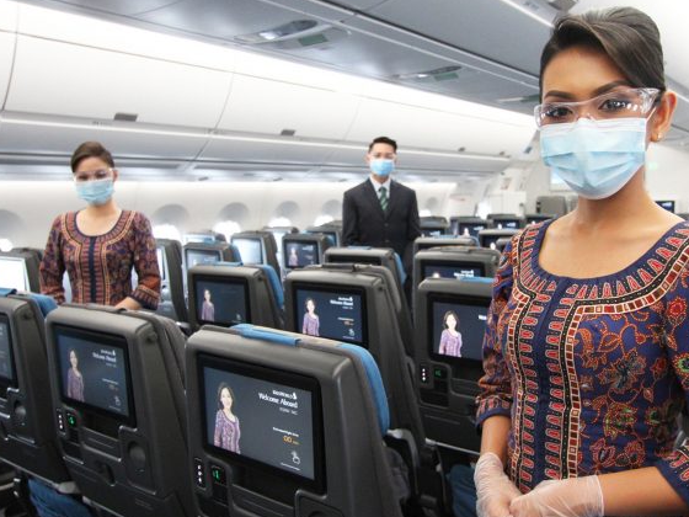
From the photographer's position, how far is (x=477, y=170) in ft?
43.2

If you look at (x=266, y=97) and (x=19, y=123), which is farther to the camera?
(x=266, y=97)

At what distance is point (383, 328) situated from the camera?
2.61m

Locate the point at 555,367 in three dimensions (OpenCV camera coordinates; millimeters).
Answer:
(408, 211, 1108)

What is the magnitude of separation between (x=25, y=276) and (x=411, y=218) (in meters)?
3.35

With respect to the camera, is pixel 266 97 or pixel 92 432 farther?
pixel 266 97

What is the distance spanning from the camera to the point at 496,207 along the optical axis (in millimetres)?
15747

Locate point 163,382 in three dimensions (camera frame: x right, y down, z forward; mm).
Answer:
(-588, 402, 1908)

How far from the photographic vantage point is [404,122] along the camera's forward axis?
9012 mm

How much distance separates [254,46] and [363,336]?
2.34 meters

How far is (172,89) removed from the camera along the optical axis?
18.9 ft

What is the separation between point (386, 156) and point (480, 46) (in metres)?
1.65

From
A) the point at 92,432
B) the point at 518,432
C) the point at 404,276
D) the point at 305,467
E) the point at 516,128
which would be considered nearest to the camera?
the point at 518,432

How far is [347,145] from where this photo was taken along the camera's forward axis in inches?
336

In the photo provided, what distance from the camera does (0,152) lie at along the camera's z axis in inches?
203

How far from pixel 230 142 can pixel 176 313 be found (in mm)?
2282

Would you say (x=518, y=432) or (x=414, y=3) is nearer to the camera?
(x=518, y=432)

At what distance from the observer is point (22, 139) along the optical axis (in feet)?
16.7

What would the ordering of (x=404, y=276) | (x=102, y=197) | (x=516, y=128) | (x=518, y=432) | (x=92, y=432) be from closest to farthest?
(x=518, y=432) → (x=92, y=432) → (x=102, y=197) → (x=404, y=276) → (x=516, y=128)

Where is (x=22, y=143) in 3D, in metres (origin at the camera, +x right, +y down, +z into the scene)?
(-2.78, -1.00, 5.14)

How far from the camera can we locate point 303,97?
7160 mm

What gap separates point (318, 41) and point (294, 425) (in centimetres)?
294

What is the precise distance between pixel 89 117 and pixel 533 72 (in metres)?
3.91
